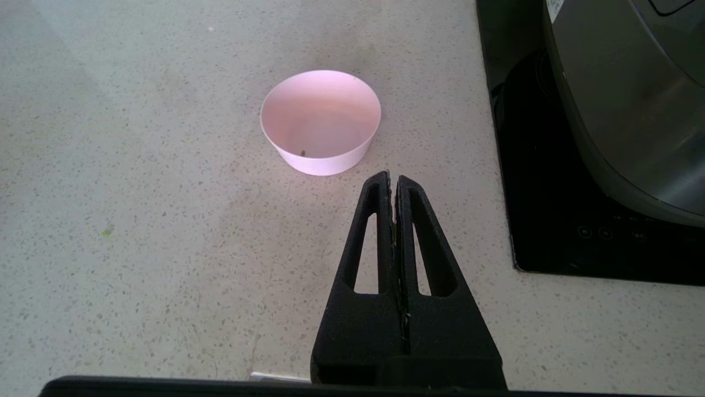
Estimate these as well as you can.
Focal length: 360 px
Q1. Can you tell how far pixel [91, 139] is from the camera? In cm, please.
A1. 37.5 cm

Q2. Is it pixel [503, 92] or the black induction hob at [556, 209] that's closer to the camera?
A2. the black induction hob at [556, 209]

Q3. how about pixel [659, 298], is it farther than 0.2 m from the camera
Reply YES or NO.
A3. YES

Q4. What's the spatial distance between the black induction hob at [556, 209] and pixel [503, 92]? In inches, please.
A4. 6.2 in

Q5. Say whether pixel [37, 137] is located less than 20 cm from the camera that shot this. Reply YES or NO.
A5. NO

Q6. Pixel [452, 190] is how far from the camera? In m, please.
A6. 0.344 m

